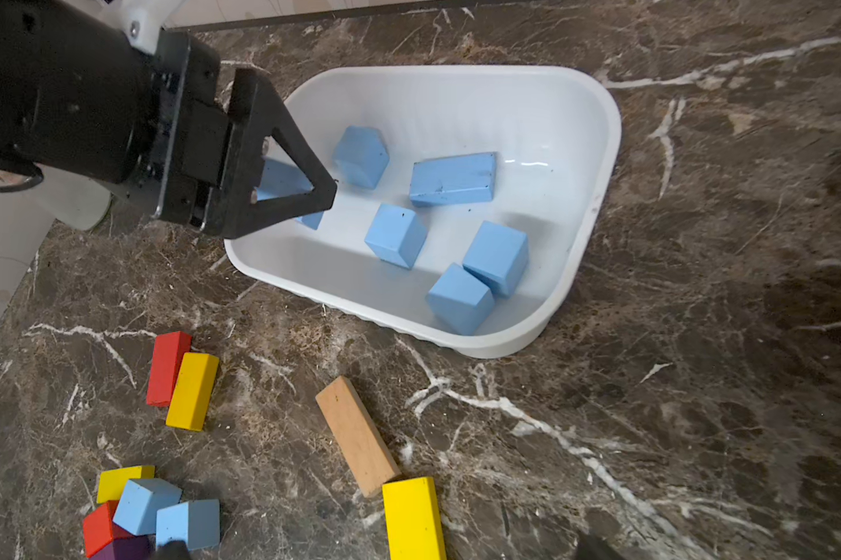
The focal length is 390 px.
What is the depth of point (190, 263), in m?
0.395
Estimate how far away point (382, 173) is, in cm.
33.0
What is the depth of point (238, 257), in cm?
27.7
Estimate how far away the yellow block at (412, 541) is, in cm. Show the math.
Actual size ≈ 3.2 cm
Opposite edges: (389, 545), (443, 537)
Size in the image = √((443 - 389)² + (545 - 537)²) = 55 px
Depth = focal length · actual size / size in the image = 390 · 3.2 / 55 = 22.7 cm
